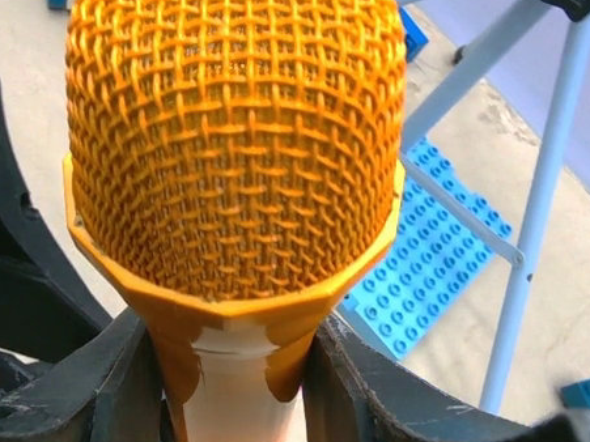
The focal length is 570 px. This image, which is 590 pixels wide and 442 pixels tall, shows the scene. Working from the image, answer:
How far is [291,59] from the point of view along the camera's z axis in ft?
0.223

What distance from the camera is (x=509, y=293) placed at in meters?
0.389

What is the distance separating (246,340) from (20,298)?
0.371 ft

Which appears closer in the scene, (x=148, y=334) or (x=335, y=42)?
(x=335, y=42)

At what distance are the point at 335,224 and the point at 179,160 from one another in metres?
0.023

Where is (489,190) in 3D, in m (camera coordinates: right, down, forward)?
(0.190, -0.030, 0.580)

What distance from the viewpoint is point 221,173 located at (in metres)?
0.070

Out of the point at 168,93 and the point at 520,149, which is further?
the point at 520,149

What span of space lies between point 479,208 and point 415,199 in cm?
6.8

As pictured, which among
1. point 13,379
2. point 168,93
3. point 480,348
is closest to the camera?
point 168,93

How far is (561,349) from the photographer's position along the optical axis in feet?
1.701

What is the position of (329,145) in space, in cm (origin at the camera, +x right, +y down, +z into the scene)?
(0.4, -0.9, 7.3)

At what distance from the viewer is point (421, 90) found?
2.005 feet

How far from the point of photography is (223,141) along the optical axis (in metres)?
0.068

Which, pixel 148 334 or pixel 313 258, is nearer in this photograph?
pixel 313 258

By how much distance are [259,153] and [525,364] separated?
485 millimetres

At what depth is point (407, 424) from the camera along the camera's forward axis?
68 millimetres

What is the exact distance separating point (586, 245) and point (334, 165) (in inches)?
23.64

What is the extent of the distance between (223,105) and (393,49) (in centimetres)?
2.4

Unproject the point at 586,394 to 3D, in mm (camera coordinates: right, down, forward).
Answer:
(231, 138, 469)

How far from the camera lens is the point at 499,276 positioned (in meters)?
0.529

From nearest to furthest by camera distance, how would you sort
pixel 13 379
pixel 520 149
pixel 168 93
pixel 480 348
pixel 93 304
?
1. pixel 168 93
2. pixel 13 379
3. pixel 93 304
4. pixel 480 348
5. pixel 520 149

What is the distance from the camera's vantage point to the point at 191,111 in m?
0.067
